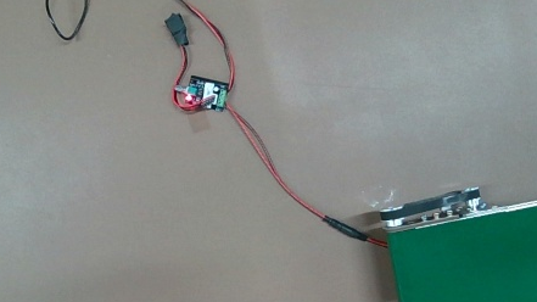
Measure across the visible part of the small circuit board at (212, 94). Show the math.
Actual size ≈ 5.0 cm
Edges: (187, 88), (226, 98)
Size in pixels = sqrt((226 - 187)^2 + (98 - 88)^2) = 40 px
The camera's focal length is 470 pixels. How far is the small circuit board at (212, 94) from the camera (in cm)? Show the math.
Distance from the camera = focal length * actual size / size in pixels = 470 * 5.0 / 40 = 58.8 cm
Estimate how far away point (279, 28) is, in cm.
57.9
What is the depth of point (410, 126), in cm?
58.2
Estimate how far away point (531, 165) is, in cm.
57.7
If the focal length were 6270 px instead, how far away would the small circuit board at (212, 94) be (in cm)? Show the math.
Distance from the camera = focal length * actual size / size in pixels = 6270 * 5.0 / 40 = 783.8 cm
